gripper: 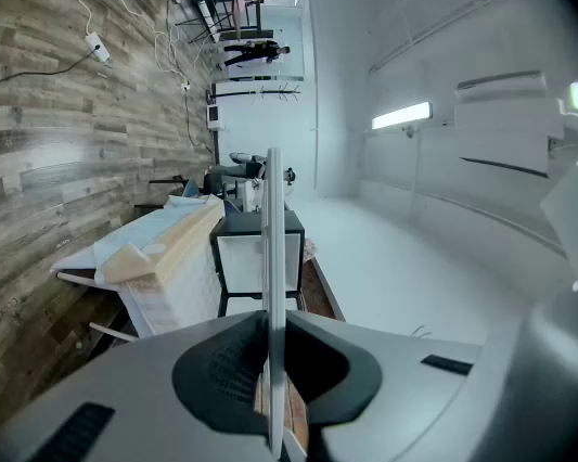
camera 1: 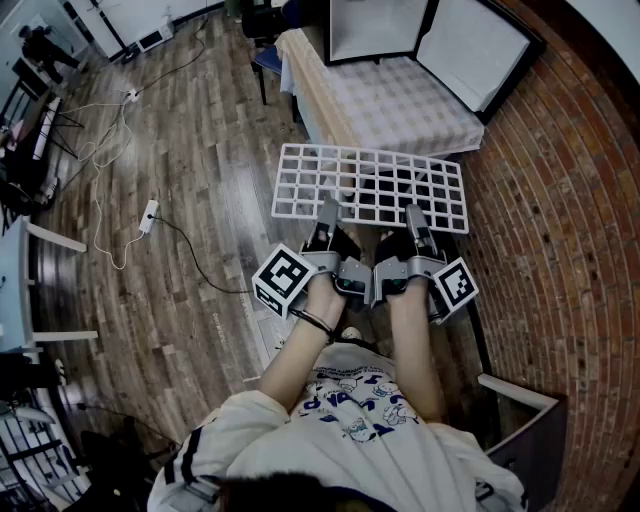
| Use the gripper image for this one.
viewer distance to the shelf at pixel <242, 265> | 3.3 ft |
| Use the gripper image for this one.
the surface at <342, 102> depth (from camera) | 10.7 ft |
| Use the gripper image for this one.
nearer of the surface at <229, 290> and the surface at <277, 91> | the surface at <229, 290> |
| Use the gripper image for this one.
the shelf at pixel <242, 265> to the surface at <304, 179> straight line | 10.8 ft |
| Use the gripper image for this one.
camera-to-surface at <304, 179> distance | 12.7 ft |
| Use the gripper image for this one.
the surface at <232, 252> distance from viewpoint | 3.2 ft |
